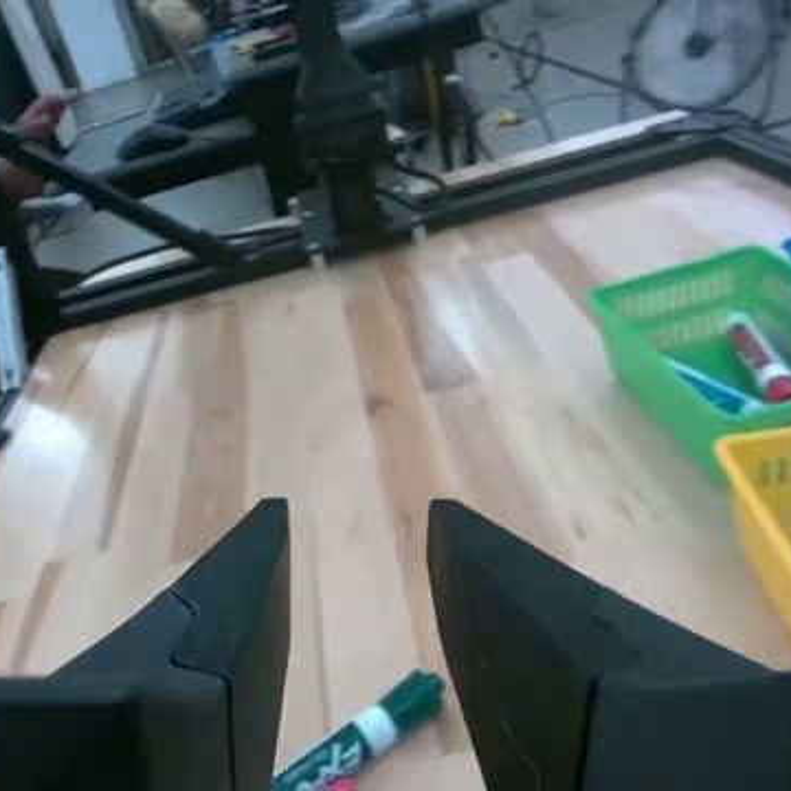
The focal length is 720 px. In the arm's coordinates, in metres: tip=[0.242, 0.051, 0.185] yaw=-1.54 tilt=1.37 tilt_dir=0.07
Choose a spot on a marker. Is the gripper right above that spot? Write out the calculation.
Marker: at (339, 761)
Spot straight below the gripper: below the image
Error right in the image ≈ -0.035 m
Error up in the image ≈ 0.082 m
Image right, in the arm's axes = (cos(yaw), sin(yaw)) = (cos(-1.54), sin(-1.54)) = (0.031, -1.000)
Image up, in the arm's axes = (-sin(yaw), cos(yaw)) = (1.000, 0.031)
Move = error right * image right + error up * image up = -0.035 * (0.031, -1.000) + 0.082 * (1.000, 0.031) = (0.081, 0.038) m
Goal = tip + move = (0.242, 0.051) + (0.081, 0.038) = (0.323, 0.089) m
Length of the move = sqrt(0.081^2 + 0.038^2) = 0.089 m
Lined up (within 0.02 m)? 0.089 >= 0.02, so no
